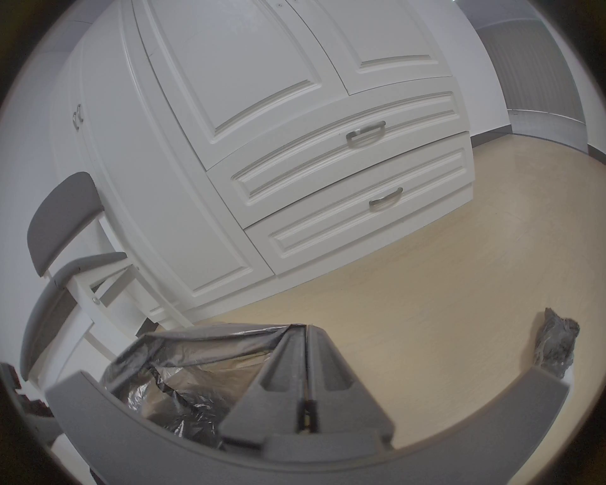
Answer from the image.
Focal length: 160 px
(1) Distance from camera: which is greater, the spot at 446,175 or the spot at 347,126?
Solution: The spot at 446,175 sits farther back.
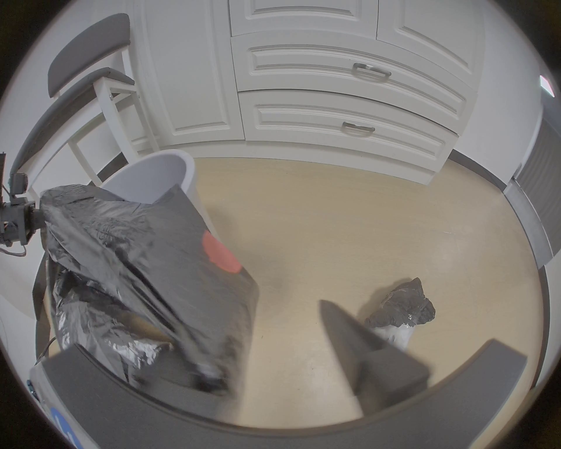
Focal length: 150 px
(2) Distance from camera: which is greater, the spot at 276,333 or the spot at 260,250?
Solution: The spot at 260,250 sits farther back.
